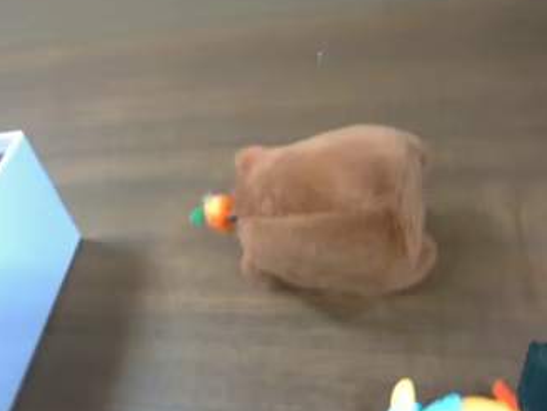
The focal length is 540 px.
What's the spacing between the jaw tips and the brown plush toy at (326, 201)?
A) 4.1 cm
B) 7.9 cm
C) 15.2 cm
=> C) 15.2 cm
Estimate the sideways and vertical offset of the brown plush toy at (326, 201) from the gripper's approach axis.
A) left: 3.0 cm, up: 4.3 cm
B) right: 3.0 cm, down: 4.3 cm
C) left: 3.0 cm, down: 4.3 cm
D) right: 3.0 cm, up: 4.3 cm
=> B) right: 3.0 cm, down: 4.3 cm
